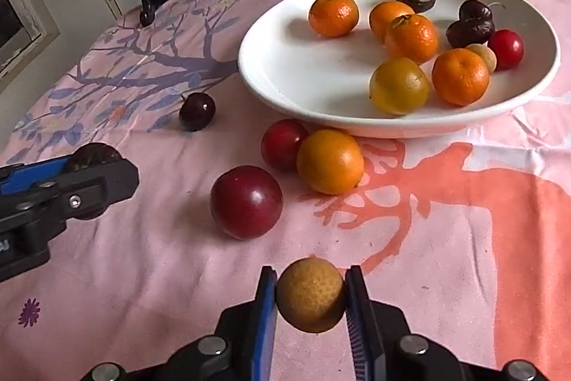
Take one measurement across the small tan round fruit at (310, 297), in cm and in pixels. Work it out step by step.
Physical size ~ 2.5 cm
Opposite edges: (309, 333), (312, 255)
Size in the image = sqrt((312 - 309)**2 + (333 - 255)**2) = 78 px
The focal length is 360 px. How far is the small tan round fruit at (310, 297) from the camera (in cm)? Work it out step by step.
Depth = focal length * physical size / size in the image = 360 * 2.5 / 78 = 11.5 cm
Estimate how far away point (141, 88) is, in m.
0.35
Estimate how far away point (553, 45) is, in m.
0.20
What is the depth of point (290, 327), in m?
0.16
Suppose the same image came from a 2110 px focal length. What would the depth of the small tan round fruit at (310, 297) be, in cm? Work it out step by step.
Depth = focal length * physical size / size in the image = 2110 * 2.5 / 78 = 67.6 cm
